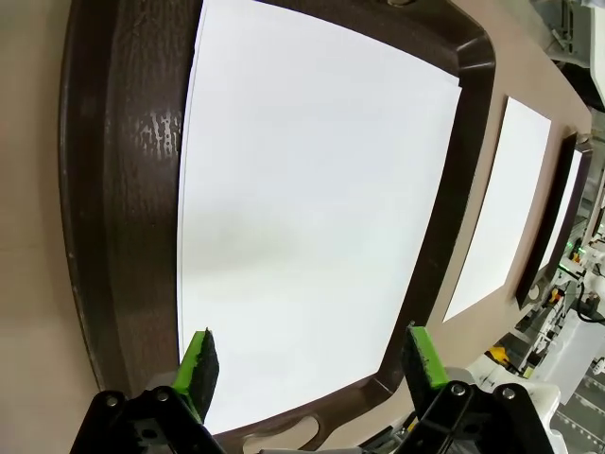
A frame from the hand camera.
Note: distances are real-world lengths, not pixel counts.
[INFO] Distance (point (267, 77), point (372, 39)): 77 mm
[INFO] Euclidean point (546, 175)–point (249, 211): 558 mm
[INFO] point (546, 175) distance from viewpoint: 487 mm
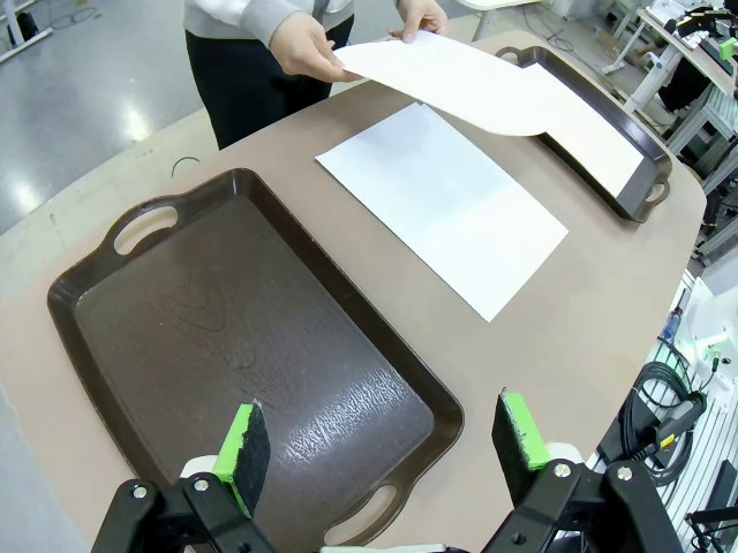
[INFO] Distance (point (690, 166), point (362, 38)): 2050 mm
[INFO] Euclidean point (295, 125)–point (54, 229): 1388 mm
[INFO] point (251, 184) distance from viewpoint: 467 mm
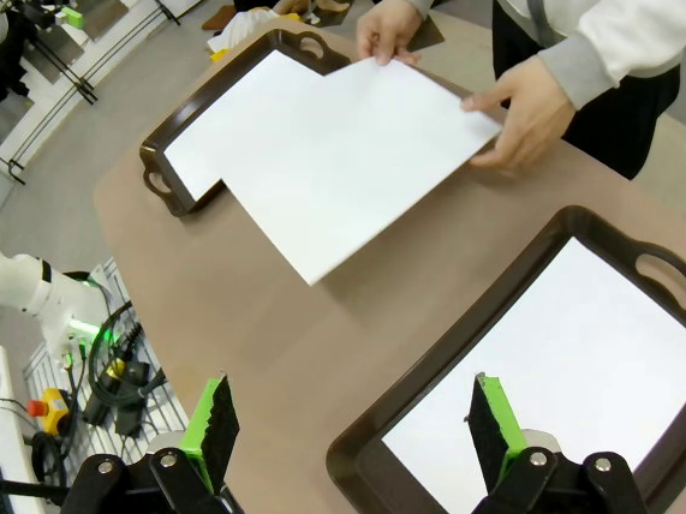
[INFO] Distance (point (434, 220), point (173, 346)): 399 mm
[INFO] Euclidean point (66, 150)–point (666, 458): 3976 mm
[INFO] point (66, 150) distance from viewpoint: 3065 mm
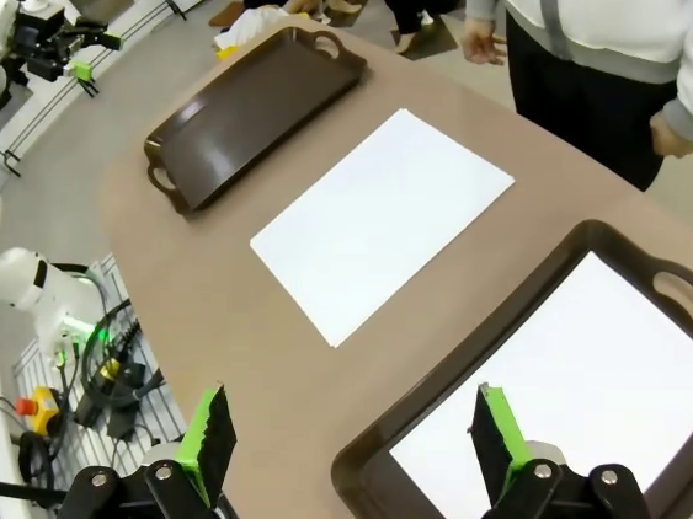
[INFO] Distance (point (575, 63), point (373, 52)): 345 mm
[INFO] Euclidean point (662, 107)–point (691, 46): 165 mm
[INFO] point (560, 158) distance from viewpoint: 503 mm
